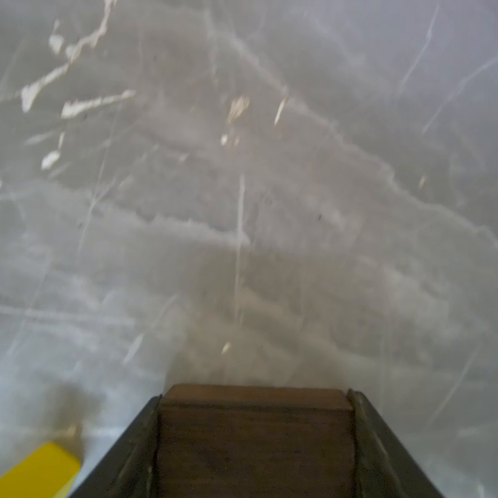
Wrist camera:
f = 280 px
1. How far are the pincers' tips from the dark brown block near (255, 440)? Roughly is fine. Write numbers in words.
Two centimetres
